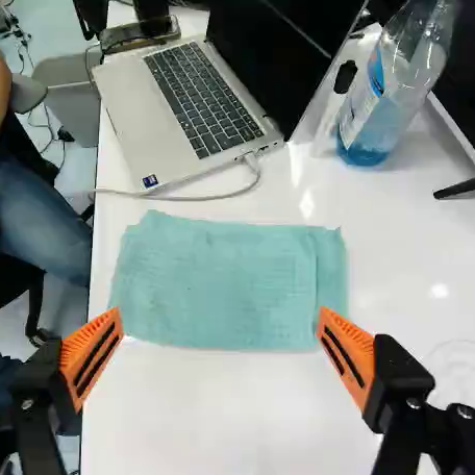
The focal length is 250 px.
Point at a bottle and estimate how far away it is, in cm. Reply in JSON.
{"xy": [368, 127], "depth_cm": 28.8}
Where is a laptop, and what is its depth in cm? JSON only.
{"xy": [138, 134], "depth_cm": 36.5}
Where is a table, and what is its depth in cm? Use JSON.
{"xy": [186, 416], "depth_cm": 22.6}
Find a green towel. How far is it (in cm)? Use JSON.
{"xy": [221, 284], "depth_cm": 26.1}
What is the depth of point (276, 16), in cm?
31.9
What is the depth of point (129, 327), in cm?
25.0
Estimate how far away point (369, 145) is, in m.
0.305
